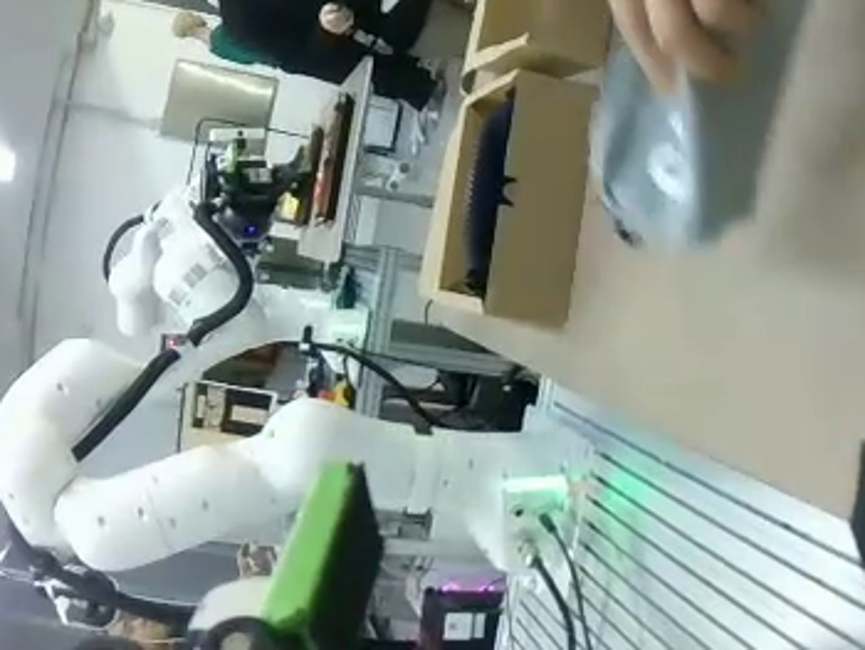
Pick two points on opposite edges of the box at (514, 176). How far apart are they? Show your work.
Actual size ≈ 23.7 cm
Edges: (490, 316), (533, 72)
Apparent size = √((533 − 490)² + (316 − 72)²) = 248 px
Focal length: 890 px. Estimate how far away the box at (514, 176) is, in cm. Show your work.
Distance = focal length × actual size / apparent size = 890 × 23.7 / 248 = 85.1 cm
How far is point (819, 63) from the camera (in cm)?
55.4
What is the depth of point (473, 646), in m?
2.233
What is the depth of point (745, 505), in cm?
77.1
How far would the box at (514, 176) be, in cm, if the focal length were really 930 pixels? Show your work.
Distance = focal length × actual size / apparent size = 930 × 23.7 / 248 = 88.9 cm
